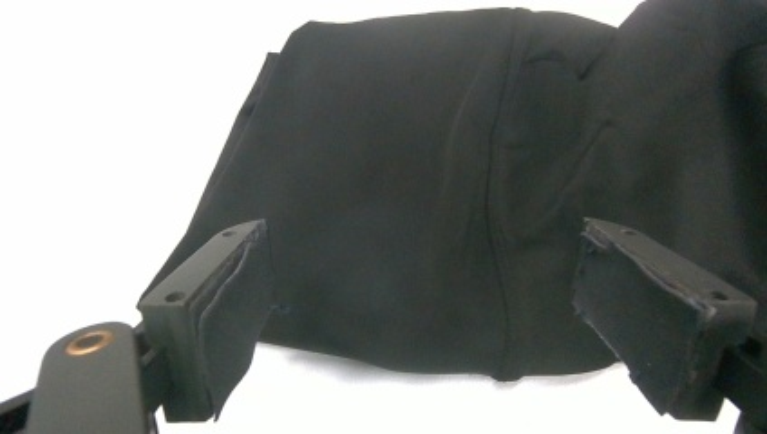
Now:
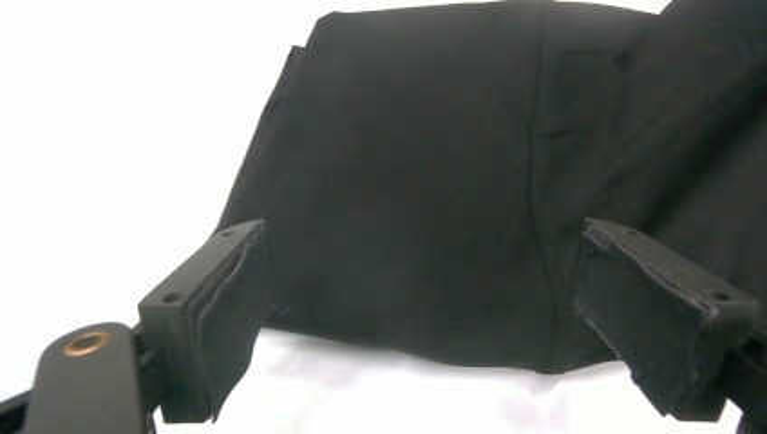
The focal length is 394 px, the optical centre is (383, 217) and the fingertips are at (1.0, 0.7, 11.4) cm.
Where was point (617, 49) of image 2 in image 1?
[580, 58]
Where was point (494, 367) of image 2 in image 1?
[457, 374]
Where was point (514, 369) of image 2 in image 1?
[475, 376]
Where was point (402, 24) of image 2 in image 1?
[378, 32]
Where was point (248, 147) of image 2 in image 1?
[224, 156]
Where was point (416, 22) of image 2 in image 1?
[392, 30]
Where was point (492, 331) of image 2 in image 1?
[461, 336]
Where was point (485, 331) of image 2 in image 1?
[454, 336]
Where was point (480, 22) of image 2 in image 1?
[454, 30]
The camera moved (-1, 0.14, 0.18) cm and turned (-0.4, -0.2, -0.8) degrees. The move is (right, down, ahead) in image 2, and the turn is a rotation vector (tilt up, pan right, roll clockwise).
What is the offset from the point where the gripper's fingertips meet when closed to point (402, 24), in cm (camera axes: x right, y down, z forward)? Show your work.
Match in image 1: (378, 32)
Lens distortion: small
Without the rotation = (378, 32) rotated by (0.4, 0.2, 0.8) degrees = (382, 29)
Disparity in x = 382 - 402 = -20 px
Pixels from centre = 382 - 383 = -1 px
Depth = (focal length * move right - pixels from centre * move ahead) / disparity = (394 * (-1) - (-1) * 0.18) / (-20) = (-394 - (-0.18)) / (-20) = -393.82 / (-20) = 19.7 cm
Right of the camera = (x - centre x) * depth / focal length = (402 - 383) * 19.7 / 394 = 1.0 cm
Down from the camera = (y - centre y) * depth / focal length = (24 - 217) * 19.7 / 394 = -9.7 cm
From the fingertips = (right, down, depth) - fingertips = (1.0, -9.7, 19.7) - (1.0, 0.7, 11.4) = (0.0, -10.4, 8.3) cm
Between the fingers? no
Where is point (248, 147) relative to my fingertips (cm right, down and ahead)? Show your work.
Match in image 1: (224, 156)
Lens distortion: small
Without the rotation = (224, 156) rotated by (0.4, 0.2, 0.8) degrees = (226, 151)
Disparity in x = 226 - 248 = -22 px
Pixels from centre = 226 - 383 = -157 px
Depth = (focal length * move right - pixels from centre * move ahead) / disparity = (394 * (-1) - (-157) * 0.18) / (-22) = (-394 - (-28.26)) / (-22) = -365.74 / (-22) = 16.6 cm
Right of the camera = (x - centre x) * depth / focal length = (248 - 383) * 16.6 / 394 = -5.7 cm
Down from the camera = (y - centre y) * depth / focal length = (147 - 217) * 16.6 / 394 = -2.9 cm
From the fingertips = (right, down, depth) - fingertips = (-5.7, -2.9, 16.6) - (1.0, 0.7, 11.4) = (-6.7, -3.6, 5.2) cm
Between the fingers? no
